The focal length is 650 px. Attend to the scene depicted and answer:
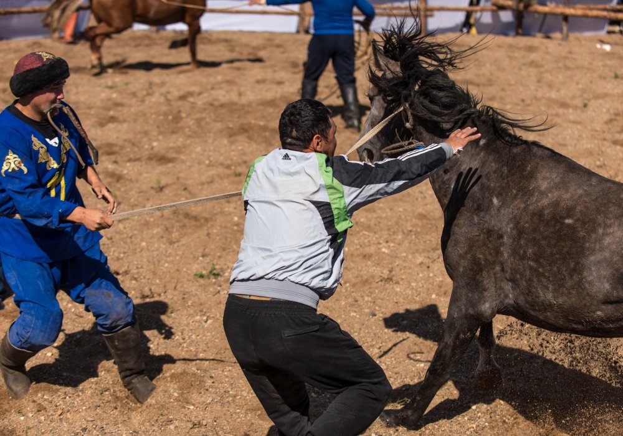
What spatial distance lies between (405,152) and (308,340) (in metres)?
1.67

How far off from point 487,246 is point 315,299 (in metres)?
1.23

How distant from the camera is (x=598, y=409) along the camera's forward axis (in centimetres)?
409

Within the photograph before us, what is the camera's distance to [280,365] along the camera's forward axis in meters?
2.83

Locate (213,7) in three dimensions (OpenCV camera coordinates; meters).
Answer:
(-2.23, -4.79, 14.69)

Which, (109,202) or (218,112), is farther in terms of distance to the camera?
(218,112)

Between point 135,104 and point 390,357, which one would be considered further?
point 135,104

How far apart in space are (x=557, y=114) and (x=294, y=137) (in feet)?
24.7

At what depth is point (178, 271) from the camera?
5.96 m

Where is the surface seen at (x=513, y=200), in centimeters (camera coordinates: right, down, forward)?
(112, -10, 361)

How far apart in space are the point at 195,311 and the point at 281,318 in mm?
2713

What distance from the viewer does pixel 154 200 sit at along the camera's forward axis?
23.4 ft

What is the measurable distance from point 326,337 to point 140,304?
3.05 m

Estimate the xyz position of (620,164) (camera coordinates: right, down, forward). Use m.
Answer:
(3.72, -0.65, 7.77)

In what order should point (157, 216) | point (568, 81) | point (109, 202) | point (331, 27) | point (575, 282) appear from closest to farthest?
1. point (575, 282)
2. point (109, 202)
3. point (157, 216)
4. point (331, 27)
5. point (568, 81)

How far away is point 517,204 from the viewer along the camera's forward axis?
358cm

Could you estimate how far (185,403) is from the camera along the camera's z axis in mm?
4277

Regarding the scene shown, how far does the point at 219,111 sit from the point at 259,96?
2.72 ft

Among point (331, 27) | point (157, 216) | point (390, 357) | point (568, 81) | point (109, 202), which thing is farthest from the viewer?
point (568, 81)

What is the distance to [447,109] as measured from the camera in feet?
12.6

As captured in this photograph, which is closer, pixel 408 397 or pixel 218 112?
pixel 408 397

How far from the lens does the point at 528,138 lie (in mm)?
8430

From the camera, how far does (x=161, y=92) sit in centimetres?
1019
